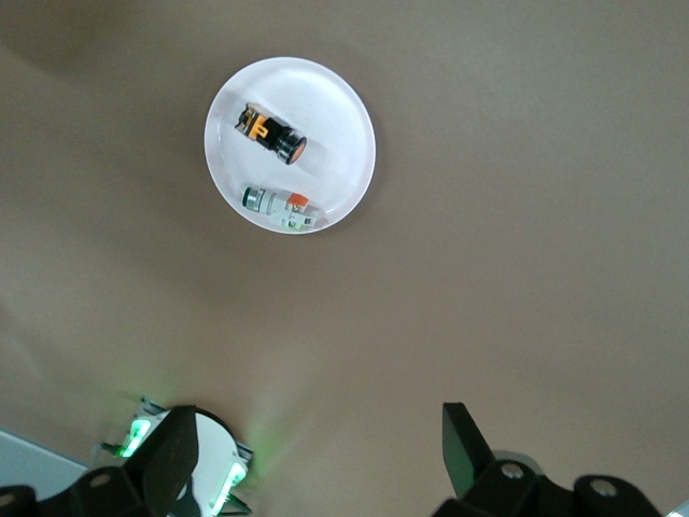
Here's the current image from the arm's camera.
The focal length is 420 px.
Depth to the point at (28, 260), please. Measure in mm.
539 mm

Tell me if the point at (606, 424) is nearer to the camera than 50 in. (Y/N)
Y

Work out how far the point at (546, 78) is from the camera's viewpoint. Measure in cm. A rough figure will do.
41 cm

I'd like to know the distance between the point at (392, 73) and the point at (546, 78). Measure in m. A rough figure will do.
0.15 m

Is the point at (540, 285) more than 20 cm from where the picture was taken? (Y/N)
Y

